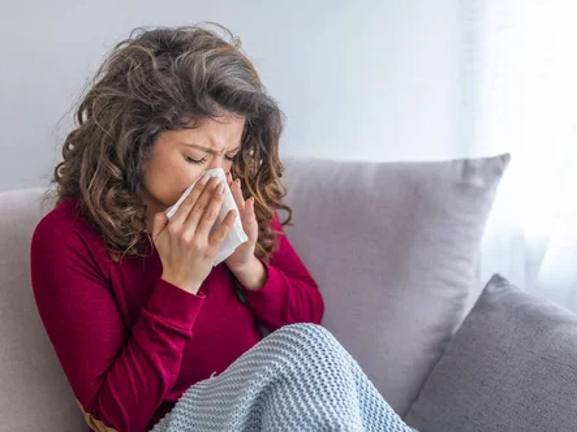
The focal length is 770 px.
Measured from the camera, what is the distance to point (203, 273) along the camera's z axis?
117 centimetres

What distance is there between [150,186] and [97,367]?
0.29 m

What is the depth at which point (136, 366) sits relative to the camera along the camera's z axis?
1.13 metres

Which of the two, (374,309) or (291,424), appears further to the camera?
(374,309)

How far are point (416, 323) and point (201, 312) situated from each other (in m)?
0.40

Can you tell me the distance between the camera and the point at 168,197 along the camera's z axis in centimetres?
119

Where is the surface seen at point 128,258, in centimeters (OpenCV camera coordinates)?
(-26, 7, 123)

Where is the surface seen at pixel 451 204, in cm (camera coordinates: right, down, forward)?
(30, -2, 142)

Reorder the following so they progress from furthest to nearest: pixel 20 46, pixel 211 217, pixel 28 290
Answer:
pixel 20 46 → pixel 28 290 → pixel 211 217

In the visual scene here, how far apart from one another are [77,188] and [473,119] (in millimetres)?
915

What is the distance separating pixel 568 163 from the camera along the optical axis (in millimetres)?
1560

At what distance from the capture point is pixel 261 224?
1360 mm

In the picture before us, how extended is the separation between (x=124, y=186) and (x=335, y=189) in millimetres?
461

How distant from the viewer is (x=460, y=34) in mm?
1725

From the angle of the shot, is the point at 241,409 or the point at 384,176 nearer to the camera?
the point at 241,409

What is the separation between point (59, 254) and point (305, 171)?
58 centimetres

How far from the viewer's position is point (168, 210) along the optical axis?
1170 millimetres

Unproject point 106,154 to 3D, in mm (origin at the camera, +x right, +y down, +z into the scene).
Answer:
(-280, -95, 1179)

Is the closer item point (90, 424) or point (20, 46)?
point (90, 424)

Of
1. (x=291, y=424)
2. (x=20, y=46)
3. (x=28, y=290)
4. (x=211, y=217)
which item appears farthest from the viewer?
(x=20, y=46)

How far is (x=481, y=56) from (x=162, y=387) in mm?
1006

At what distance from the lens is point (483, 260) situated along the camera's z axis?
179 centimetres

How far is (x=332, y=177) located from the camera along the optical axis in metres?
1.53
